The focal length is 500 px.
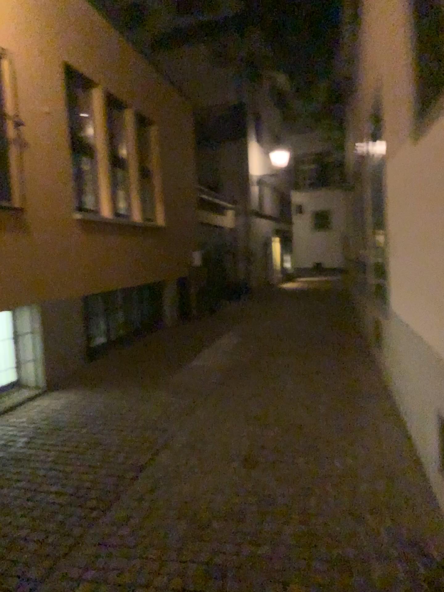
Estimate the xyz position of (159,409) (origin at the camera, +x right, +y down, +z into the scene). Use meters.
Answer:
(-0.61, 1.19, 4.96)

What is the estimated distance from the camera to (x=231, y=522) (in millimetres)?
2818

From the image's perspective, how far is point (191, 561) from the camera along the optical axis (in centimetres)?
250

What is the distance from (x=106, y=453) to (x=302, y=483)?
63.3 inches

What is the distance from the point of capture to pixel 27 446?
408 cm

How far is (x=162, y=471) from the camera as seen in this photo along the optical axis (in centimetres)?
357

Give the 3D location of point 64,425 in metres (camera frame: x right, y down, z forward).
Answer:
(-1.42, 1.24, 4.54)

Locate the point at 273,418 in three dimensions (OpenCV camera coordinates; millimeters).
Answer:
(469, 1167, 4504)

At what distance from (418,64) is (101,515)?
3405 mm

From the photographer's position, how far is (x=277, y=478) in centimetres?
332

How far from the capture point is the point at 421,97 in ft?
10.3

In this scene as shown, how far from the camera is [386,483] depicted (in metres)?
3.13

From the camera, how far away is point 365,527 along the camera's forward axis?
2654 mm

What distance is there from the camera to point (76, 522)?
116 inches
